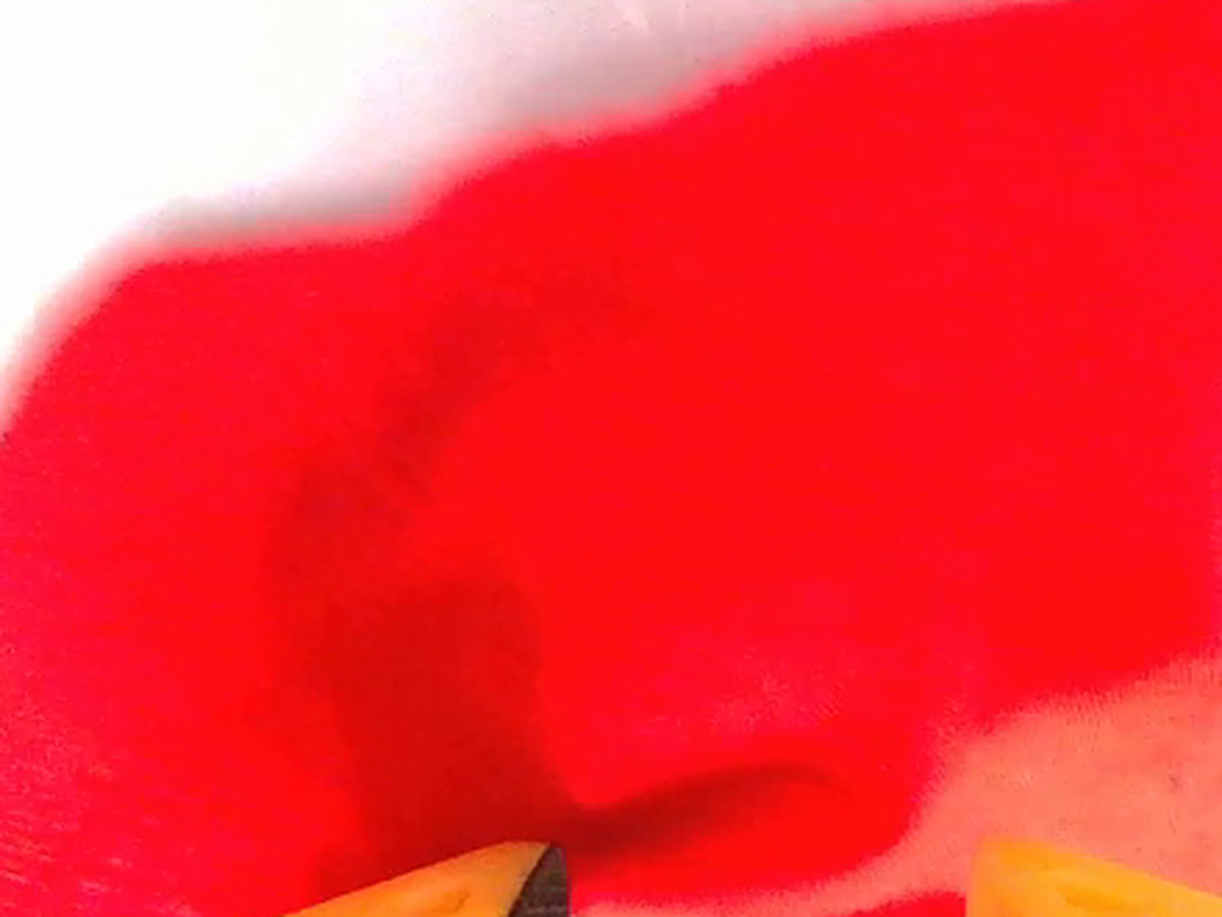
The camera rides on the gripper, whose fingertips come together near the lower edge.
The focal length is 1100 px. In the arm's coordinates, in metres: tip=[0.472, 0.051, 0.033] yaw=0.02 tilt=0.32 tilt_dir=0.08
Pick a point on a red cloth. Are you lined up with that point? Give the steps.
Red cloth: at (754, 507)
Going straight down, the gripper lands at: (756, 879)
Error right in the picture: about 0.002 m
Error up in the picture: about 0.035 m
Picture right, in the arm's axes = (cos(yaw), sin(yaw)) = (cos(0.02), sin(0.02)) = (1.000, 0.020)
Picture up, in the arm's axes = (-sin(yaw), cos(yaw)) = (-0.020, 1.000)
Move = error right * picture right + error up * picture up = 0.002 * (1.000, 0.020) + 0.035 * (-0.020, 1.000) = (0.001, 0.035) m
Goal = tip + move = (0.472, 0.051) + (0.001, 0.035) = (0.473, 0.086) m
Length of the move = sqrt(0.001^2 + 0.035^2) = 0.035 m
Lined up (within 0.02 m)? 0.035 >= 0.02, so no
